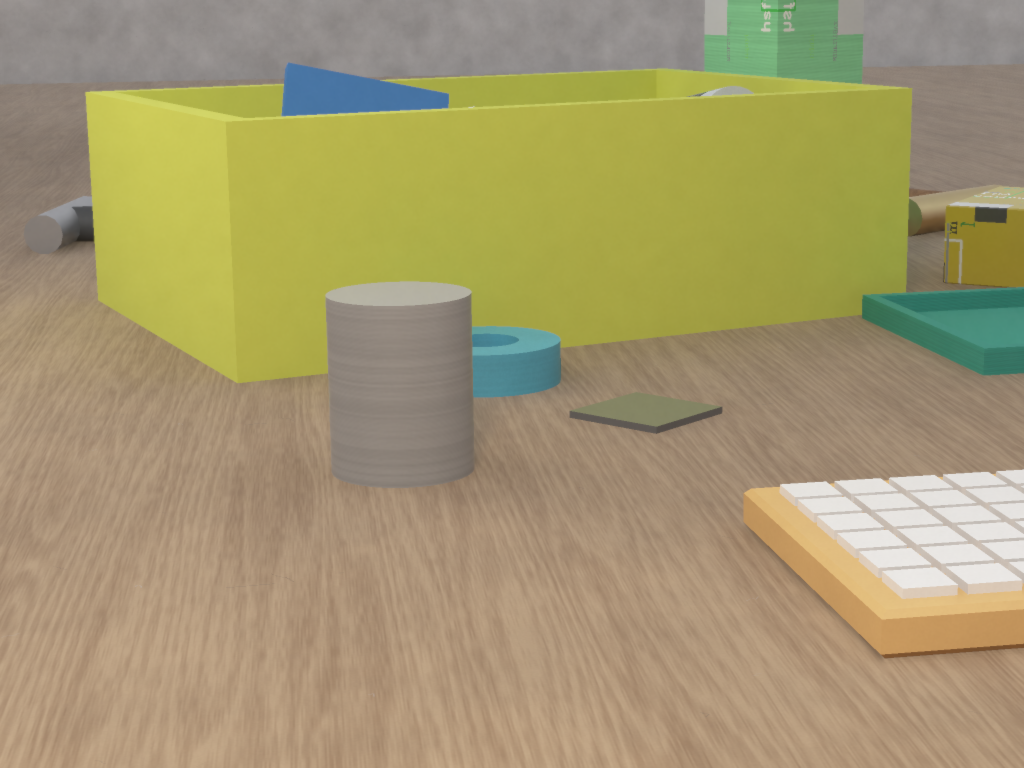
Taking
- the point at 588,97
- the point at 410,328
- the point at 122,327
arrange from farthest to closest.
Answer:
the point at 588,97 → the point at 122,327 → the point at 410,328

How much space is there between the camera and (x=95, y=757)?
462 mm

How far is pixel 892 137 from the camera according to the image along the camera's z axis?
1016 mm

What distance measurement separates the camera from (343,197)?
0.885 metres

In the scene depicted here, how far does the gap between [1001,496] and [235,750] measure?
0.275m

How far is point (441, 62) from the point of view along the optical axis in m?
3.387

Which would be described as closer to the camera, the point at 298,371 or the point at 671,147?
the point at 298,371

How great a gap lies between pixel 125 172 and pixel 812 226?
36.7cm

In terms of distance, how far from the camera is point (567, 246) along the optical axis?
942 mm

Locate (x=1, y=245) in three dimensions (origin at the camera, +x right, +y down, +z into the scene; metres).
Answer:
(-0.358, -0.097, 1.338)

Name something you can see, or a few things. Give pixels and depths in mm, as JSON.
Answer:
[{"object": "tile", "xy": [645, 412], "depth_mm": 797}]

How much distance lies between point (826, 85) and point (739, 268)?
141mm

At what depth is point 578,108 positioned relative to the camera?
93.0 centimetres

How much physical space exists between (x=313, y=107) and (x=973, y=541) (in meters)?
0.563

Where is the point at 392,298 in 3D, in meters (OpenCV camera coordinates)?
(-0.044, -0.031, 0.699)

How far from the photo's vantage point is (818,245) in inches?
39.68

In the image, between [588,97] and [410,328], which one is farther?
[588,97]

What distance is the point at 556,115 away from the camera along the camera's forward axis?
0.926 meters
